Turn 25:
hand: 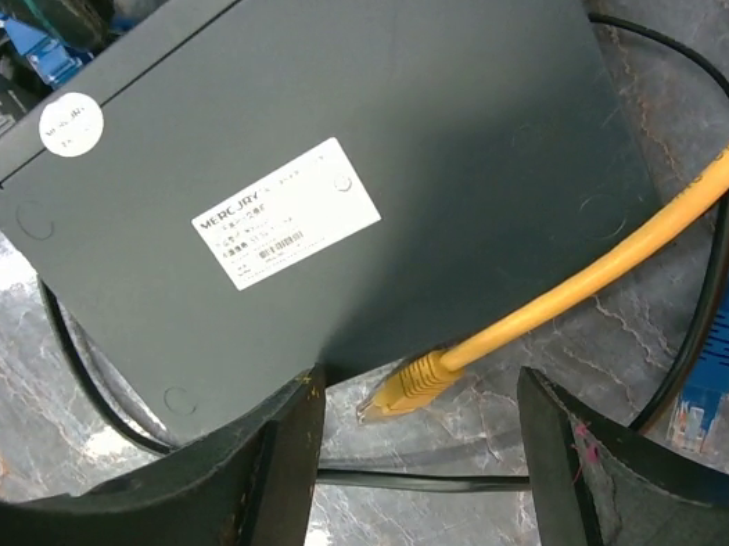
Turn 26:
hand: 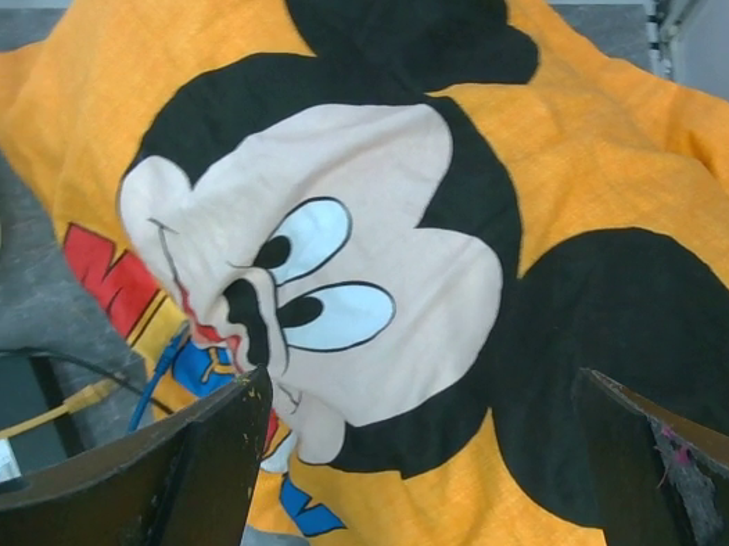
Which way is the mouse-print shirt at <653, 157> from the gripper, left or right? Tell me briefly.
Right, no doubt.

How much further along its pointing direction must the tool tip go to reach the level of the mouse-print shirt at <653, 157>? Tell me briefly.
Roughly 6.3 inches.

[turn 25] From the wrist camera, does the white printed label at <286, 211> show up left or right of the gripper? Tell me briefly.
Left.

